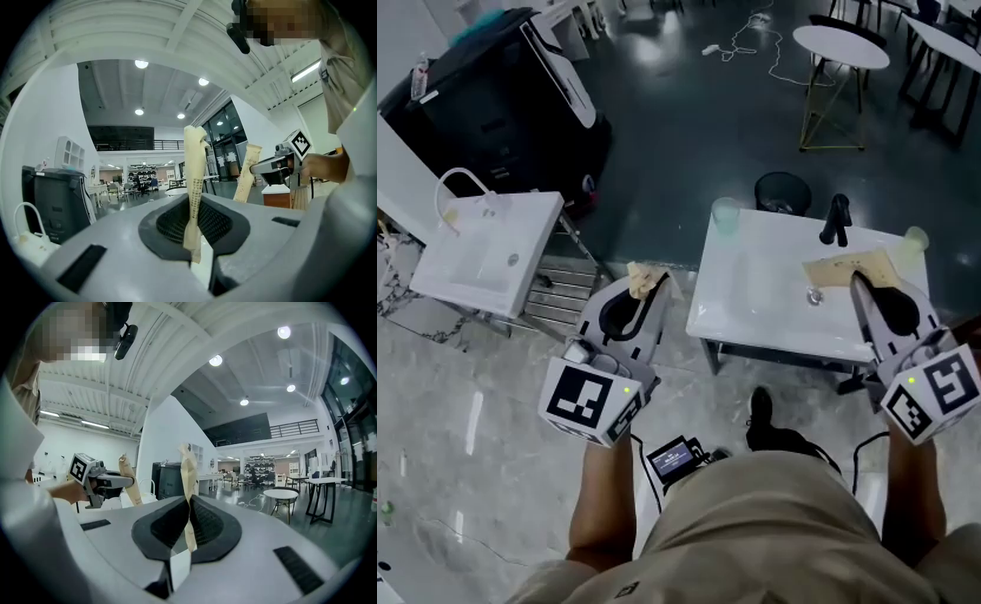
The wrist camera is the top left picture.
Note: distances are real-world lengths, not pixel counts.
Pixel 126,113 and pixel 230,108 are 7.55 m apart.
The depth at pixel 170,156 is 7.01 m.
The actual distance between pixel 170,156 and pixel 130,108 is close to 5.15 m.
